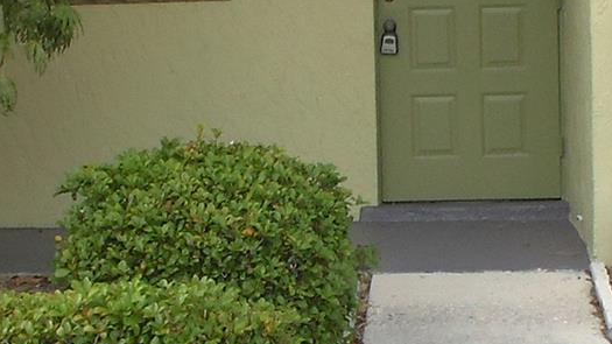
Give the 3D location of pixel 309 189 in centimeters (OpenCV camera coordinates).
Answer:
(1, 7, 541)

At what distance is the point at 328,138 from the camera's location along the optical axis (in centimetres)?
835

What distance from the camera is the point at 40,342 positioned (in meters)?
4.04

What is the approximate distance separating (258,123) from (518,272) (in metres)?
2.15

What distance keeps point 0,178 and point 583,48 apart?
371cm

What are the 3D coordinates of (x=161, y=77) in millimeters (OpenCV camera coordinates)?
(-888, -580, 8417)

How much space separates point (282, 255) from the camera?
16.8 ft

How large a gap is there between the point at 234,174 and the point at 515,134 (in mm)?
3428

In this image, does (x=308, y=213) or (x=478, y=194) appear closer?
(x=308, y=213)

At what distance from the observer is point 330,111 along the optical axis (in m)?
8.33

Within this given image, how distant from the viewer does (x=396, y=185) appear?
8521 millimetres

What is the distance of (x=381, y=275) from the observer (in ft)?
23.0

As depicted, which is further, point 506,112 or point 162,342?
point 506,112

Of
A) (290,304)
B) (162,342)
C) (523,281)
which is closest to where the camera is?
(162,342)

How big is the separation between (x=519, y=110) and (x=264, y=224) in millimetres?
3685

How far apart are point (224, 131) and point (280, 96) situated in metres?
0.41

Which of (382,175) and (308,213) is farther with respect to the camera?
(382,175)

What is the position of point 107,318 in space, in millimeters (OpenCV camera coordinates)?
(-590, 437, 4076)

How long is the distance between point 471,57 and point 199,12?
1.69 meters

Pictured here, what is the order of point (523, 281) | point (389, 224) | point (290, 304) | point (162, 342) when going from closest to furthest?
1. point (162, 342)
2. point (290, 304)
3. point (523, 281)
4. point (389, 224)

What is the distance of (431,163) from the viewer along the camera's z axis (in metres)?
8.49

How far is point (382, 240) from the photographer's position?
25.3ft

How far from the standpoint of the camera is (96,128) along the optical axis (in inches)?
334
